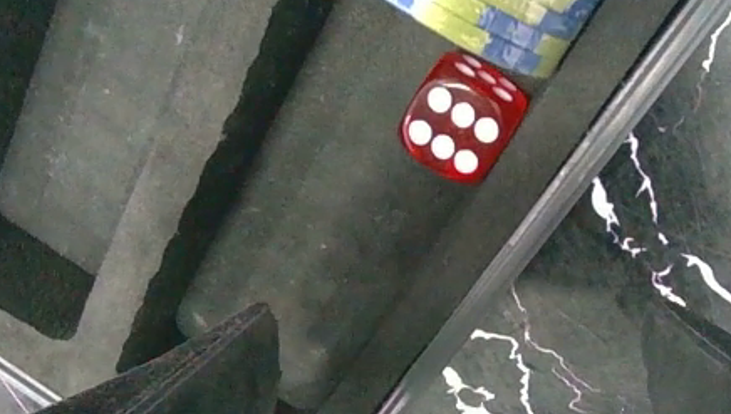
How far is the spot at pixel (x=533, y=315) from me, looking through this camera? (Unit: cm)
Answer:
Depth: 18.1 cm.
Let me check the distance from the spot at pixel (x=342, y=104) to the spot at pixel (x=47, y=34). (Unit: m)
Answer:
Approximately 0.064 m.
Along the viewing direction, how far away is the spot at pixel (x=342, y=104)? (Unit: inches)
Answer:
The depth is 5.8 in.
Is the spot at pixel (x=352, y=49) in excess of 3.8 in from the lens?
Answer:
yes
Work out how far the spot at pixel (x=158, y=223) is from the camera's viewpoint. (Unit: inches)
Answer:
Somewhere near 5.6 in.
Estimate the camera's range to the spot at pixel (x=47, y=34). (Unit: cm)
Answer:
16.1 cm.
